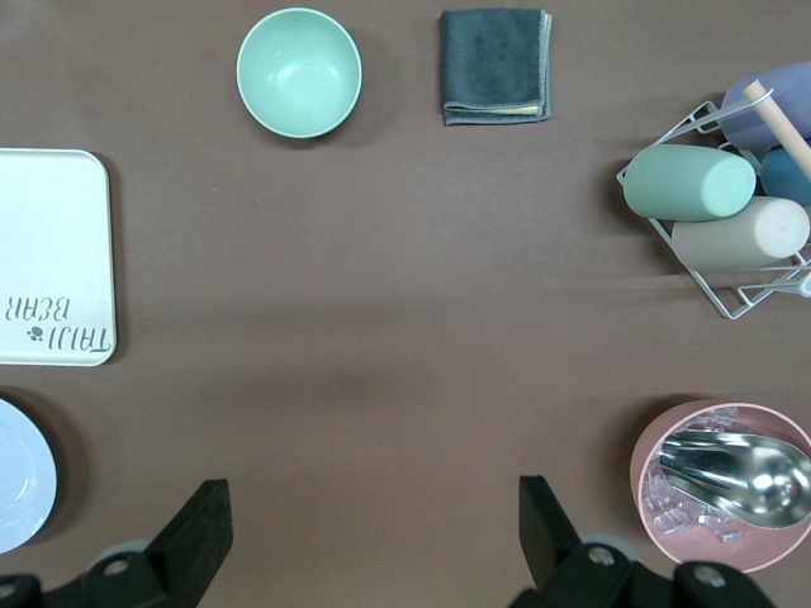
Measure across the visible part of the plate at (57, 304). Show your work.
Physical size ≈ 26.5 cm
Edge pixels: (58, 150), (58, 364)
Size in pixels = 364 - 150 = 214 px
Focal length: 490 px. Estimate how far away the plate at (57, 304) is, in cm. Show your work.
Distance from the camera = focal length × physical size / size in pixels = 490 × 26.5 / 214 = 60.7 cm
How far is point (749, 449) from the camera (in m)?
0.535
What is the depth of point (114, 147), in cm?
58.9
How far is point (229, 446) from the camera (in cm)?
62.8
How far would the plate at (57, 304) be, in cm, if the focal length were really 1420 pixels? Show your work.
Distance from the camera = focal length × physical size / size in pixels = 1420 × 26.5 / 214 = 175.8 cm
